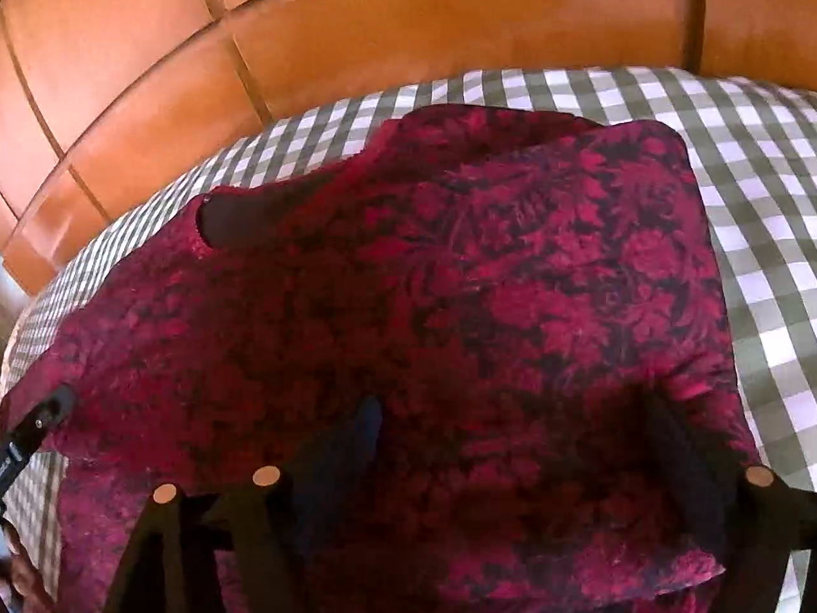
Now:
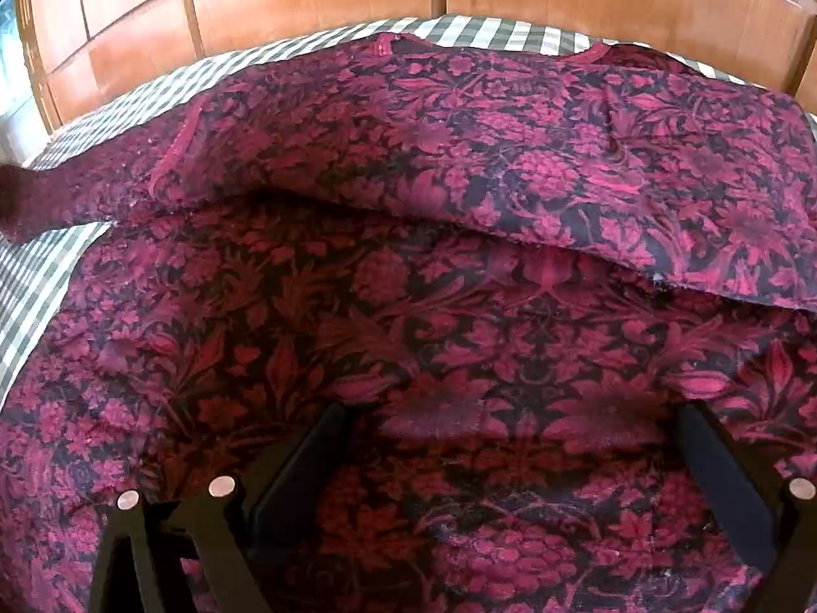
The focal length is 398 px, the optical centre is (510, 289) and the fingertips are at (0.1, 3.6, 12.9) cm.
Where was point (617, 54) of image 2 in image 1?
[398, 142]
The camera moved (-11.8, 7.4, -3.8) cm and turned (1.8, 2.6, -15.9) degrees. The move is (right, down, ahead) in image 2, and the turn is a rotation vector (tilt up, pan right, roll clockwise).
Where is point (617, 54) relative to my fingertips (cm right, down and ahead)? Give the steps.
Match in image 1: (398, 142)
Lens distortion: too large to triangulate
Depth ~ 23.5 cm
Right of the camera ~ 7.4 cm
Down from the camera ~ -16.3 cm
From the fingertips = (right, down, depth) - fingertips = (7.4, -16.3, 23.5) - (0.1, 3.6, 12.9) = (7.3, -19.9, 10.6) cm
Between the fingers? no
